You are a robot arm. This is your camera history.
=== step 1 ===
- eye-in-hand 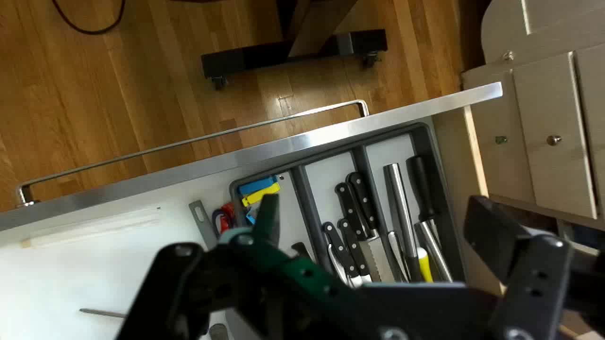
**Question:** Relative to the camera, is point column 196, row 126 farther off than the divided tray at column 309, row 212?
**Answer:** Yep

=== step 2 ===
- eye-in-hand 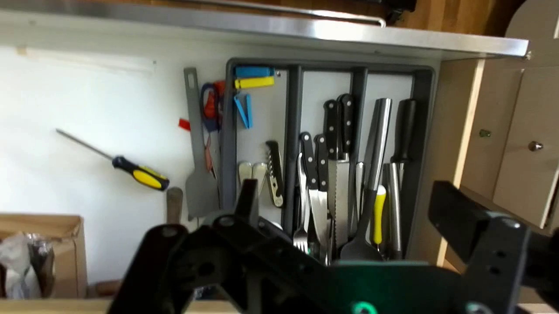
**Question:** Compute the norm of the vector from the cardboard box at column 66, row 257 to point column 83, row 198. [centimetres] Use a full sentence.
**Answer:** A string stretched from the cardboard box at column 66, row 257 to point column 83, row 198 would measure 10 centimeters.

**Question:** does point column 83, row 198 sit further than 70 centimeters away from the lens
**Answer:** Nope

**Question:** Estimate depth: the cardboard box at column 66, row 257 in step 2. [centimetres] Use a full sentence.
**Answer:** Seen from the camera, the cardboard box at column 66, row 257 in step 2 lies at a depth of 53 centimeters.

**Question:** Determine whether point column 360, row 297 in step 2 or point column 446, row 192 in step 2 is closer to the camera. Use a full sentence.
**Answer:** Between point column 360, row 297 in step 2 and point column 446, row 192 in step 2, the one closer to the camera is point column 360, row 297 in step 2.

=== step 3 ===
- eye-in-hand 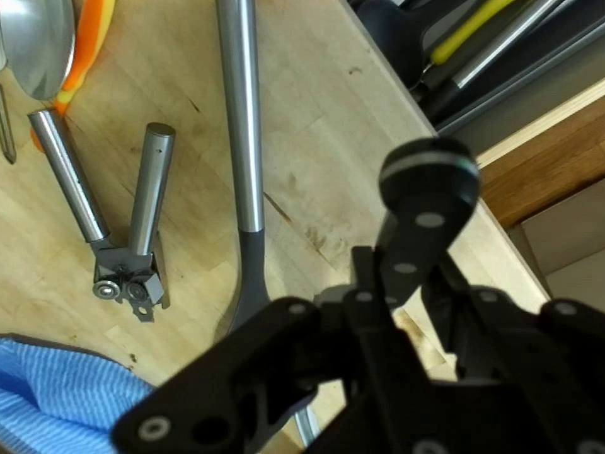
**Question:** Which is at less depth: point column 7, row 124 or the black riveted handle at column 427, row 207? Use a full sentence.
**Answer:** Of point column 7, row 124 and the black riveted handle at column 427, row 207, nearest the camera position is the black riveted handle at column 427, row 207.

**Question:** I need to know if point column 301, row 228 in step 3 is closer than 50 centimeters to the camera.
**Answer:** Yep

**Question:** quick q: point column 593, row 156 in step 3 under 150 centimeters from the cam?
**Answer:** Yep

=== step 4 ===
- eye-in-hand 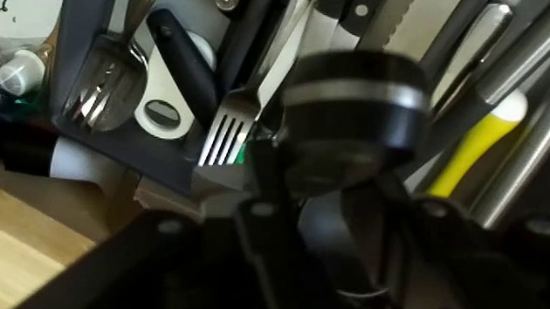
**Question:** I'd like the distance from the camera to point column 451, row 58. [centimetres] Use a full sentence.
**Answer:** From the viewpoint of this photo, point column 451, row 58 is 40 centimeters away.

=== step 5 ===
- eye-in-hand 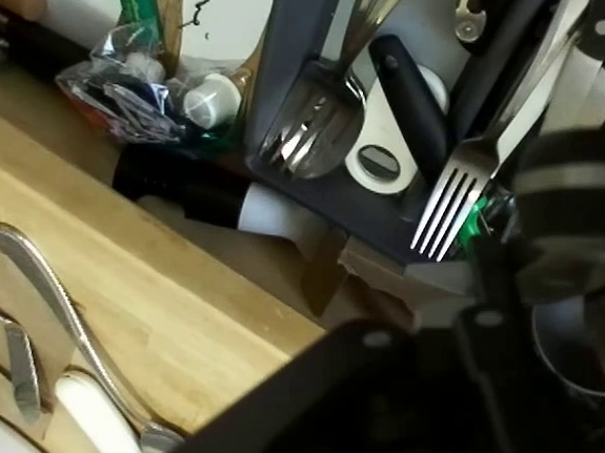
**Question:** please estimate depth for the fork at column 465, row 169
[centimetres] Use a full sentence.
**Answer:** The fork at column 465, row 169 has a depth from the camera of 43 centimeters.

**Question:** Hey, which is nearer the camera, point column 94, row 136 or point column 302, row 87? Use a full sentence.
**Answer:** Looking at point column 94, row 136 and point column 302, row 87, what sits nearer the lens is point column 302, row 87.

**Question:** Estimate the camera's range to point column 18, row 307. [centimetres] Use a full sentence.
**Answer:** Measured from the camera, point column 18, row 307 is 45 centimeters away.

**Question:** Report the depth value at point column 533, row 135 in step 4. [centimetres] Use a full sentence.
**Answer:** Along the camera's viewing axis, point column 533, row 135 in step 4 is 40 centimeters out.

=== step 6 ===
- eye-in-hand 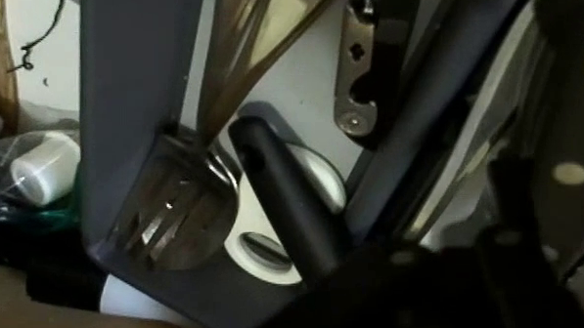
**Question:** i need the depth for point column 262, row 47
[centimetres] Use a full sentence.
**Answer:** From the viewpoint of this photo, point column 262, row 47 is 28 centimeters away.

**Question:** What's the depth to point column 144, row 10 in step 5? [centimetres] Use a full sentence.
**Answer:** The depth of point column 144, row 10 in step 5 is 51 centimeters.

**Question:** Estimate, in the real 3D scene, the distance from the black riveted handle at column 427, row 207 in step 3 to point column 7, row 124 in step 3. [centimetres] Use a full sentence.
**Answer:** The estimated distance from point column 7, row 124 in step 3 to the black riveted handle at column 427, row 207 in step 3 is 35 centimeters.

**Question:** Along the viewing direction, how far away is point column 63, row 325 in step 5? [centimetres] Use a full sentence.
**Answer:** The camera's distance to point column 63, row 325 in step 5 comes out to 43 centimeters.

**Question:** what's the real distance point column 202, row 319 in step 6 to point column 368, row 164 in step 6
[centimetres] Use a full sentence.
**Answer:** The real-world distance between point column 202, row 319 in step 6 and point column 368, row 164 in step 6 is approximately 14 centimeters.

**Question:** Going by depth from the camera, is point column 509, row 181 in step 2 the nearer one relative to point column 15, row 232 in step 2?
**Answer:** Nope

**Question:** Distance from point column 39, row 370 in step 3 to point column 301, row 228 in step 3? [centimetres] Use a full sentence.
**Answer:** The direct distance between point column 301, row 228 in step 3 and point column 39, row 370 in step 3 works out to 31 centimeters.

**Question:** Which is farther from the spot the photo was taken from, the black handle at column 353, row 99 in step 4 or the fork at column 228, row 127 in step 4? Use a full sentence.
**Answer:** Of the black handle at column 353, row 99 in step 4 and the fork at column 228, row 127 in step 4, the one with the larger depth is the fork.

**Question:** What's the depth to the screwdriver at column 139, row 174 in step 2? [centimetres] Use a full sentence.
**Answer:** The camera sees the screwdriver at column 139, row 174 in step 2 at a depth of 53 centimeters.

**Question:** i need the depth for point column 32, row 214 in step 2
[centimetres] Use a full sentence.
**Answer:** The image puts point column 32, row 214 in step 2 at a depth of 55 centimeters.

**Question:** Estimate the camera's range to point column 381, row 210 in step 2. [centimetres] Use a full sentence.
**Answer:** In camera coordinates, point column 381, row 210 in step 2 has a depth of 57 centimeters.

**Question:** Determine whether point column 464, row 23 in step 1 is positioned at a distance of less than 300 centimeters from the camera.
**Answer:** Yep

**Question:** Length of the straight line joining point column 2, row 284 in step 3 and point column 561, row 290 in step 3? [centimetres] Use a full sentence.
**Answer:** The segment joining point column 2, row 284 in step 3 and point column 561, row 290 in step 3 has a length of 95 centimeters.

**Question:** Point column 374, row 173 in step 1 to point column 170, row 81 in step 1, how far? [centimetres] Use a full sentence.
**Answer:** The vector from point column 374, row 173 in step 1 to point column 170, row 81 in step 1 has a length of 85 centimeters.

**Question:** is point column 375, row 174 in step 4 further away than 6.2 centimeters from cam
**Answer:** Yep

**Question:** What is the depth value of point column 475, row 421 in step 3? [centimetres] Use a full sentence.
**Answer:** The camera is separated from point column 475, row 421 in step 3 by 8 centimeters.

